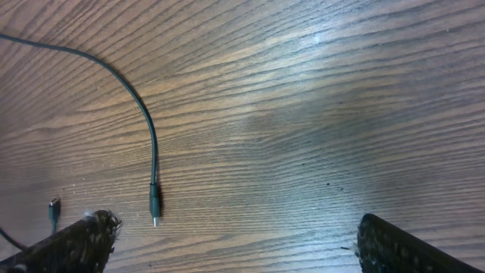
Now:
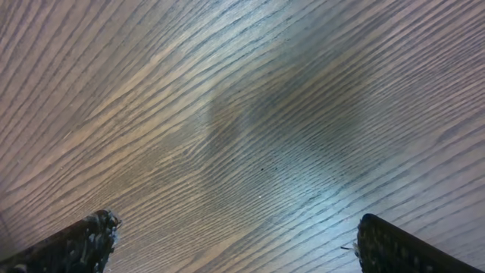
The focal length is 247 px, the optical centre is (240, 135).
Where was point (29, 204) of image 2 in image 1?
[90, 129]
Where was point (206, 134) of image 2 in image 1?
[288, 130]
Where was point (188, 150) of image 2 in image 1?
[262, 138]
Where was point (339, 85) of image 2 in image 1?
[448, 134]
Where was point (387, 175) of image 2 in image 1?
[456, 240]
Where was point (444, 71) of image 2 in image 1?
out of view
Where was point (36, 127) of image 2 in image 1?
[127, 63]
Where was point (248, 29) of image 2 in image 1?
[379, 46]
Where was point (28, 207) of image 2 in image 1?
[89, 131]
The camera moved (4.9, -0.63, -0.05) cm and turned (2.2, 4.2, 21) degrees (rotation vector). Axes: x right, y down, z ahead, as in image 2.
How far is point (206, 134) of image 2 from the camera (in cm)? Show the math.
Match in image 1: (288, 130)
Lens distortion: small
Corrected for the turn = (288, 130) rotated by (-2.2, -4.2, -21) degrees = (267, 126)
Parallax in x = 267 − 206 = 61 px
Pixels from centre = 267 − 240 = 27 px
Depth = (focal length × move right − pixels from centre × move ahead) ÷ parallax = (247 × 4.9 − 27 × (-0.05)) ÷ 61 = (1210.3 − (-1.35)) ÷ 61 = 1211.65 ÷ 61 = 19.9 cm
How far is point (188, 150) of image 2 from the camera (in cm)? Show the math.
Match in image 1: (262, 138)
Lens distortion: small
Corrected for the turn = (262, 138) rotated by (-2.2, -4.2, -21) degrees = (246, 142)
Parallax in x = 246 − 188 = 58 px
Pixels from centre = 246 − 240 = 6 px
Depth = (focal length × move right − pixels from centre × move ahead) ÷ parallax = (247 × 4.9 − 6 × (-0.05)) ÷ 58 = (1210.3 − (-0.3)) ÷ 58 = 1210.6 ÷ 58 = 20.9 cm
